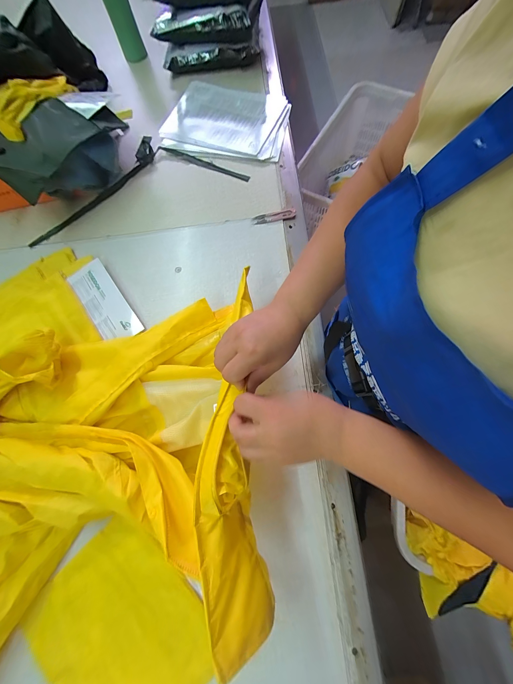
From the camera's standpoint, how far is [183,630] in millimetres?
386

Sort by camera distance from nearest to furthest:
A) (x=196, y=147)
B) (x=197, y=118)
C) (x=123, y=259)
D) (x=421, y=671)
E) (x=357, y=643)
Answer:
(x=357, y=643) < (x=123, y=259) < (x=196, y=147) < (x=197, y=118) < (x=421, y=671)

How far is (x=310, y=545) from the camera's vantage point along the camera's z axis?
41.2 cm

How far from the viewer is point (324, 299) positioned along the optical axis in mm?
317

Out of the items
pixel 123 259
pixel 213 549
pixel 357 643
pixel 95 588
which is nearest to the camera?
pixel 213 549

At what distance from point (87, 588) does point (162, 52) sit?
1.323m

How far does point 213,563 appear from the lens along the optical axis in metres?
0.264

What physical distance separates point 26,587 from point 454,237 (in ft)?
2.273

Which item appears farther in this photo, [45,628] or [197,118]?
[197,118]

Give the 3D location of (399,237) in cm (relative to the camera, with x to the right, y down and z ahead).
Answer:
(9.7, -7.1, 17.4)

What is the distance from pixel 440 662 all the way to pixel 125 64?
8.017ft

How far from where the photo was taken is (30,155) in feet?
1.733

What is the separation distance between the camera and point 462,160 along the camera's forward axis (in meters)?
0.145

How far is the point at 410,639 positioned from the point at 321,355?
60.96 inches

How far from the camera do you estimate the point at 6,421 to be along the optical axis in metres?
0.467

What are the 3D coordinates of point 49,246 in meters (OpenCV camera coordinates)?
(-0.502, -0.231, 0.619)

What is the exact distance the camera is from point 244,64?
832 millimetres

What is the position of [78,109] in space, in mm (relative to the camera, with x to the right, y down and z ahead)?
(-405, -530, 583)

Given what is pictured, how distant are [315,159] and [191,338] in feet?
5.246

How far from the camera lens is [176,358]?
442 mm

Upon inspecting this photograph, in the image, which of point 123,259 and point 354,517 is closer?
point 354,517

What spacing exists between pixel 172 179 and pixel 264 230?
11.58 inches

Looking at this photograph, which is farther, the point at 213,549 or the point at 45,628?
the point at 45,628
